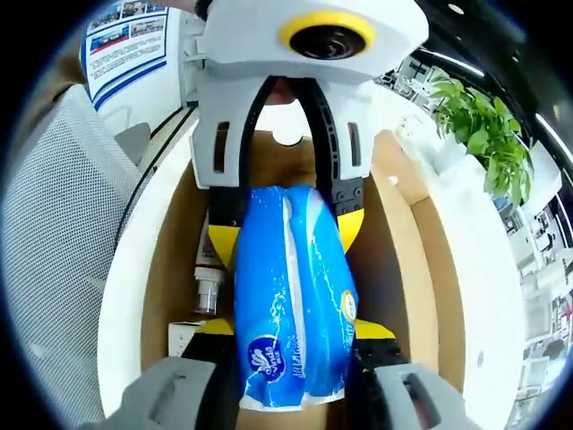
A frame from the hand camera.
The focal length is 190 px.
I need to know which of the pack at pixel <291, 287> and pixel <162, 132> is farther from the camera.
Pixel <162, 132>

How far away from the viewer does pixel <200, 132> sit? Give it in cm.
About 7.7 cm

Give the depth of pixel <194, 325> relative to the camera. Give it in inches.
About 3.7 in

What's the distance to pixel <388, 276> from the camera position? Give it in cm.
About 12.7 cm

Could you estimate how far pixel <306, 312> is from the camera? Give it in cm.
About 7.6 cm

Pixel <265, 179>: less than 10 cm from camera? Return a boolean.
False

